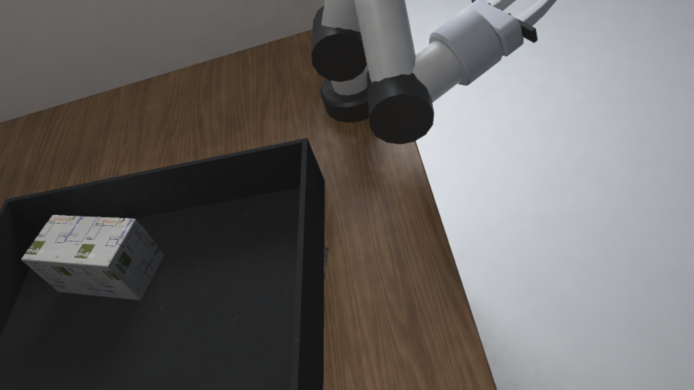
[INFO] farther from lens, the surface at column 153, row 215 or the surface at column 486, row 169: the surface at column 486, row 169
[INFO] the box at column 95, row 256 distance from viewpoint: 61.4 cm
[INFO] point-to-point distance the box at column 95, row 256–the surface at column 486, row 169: 127.5 cm
